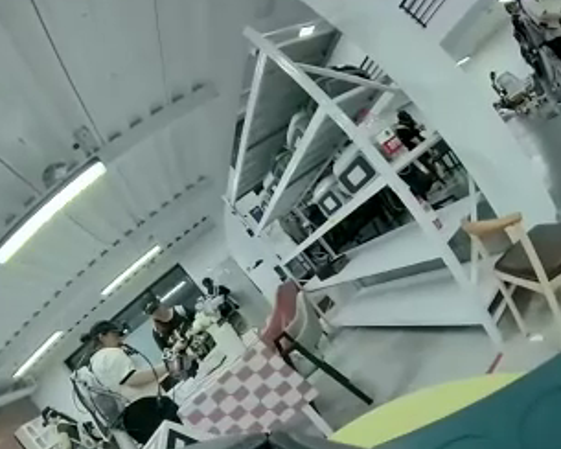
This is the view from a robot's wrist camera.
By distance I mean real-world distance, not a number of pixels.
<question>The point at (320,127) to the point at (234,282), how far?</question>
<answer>3.42 m</answer>
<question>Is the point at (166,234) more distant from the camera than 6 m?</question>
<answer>No</answer>
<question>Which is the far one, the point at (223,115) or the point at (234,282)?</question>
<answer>The point at (234,282)</answer>
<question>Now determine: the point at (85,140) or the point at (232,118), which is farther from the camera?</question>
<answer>The point at (232,118)</answer>
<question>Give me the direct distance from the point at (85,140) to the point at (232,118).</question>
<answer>1.54 m</answer>
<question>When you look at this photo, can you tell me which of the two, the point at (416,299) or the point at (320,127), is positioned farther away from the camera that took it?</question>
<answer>The point at (416,299)</answer>
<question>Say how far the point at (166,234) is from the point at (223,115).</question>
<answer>2.24 m</answer>
